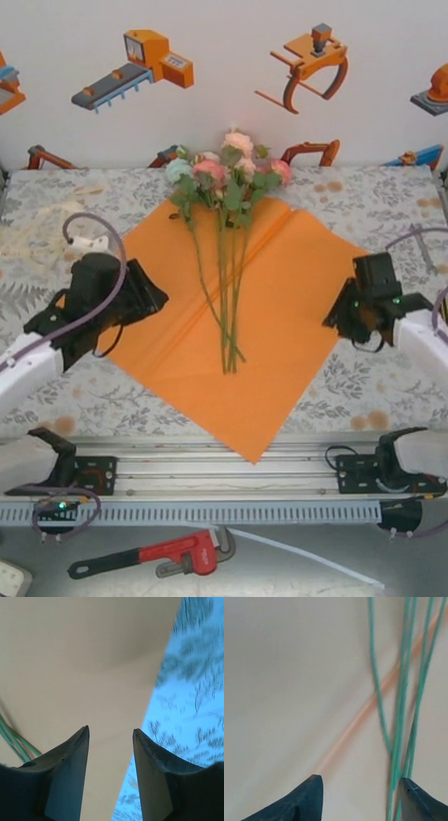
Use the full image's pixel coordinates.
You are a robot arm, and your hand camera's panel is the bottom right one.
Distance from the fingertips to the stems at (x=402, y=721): 19.8 centimetres.
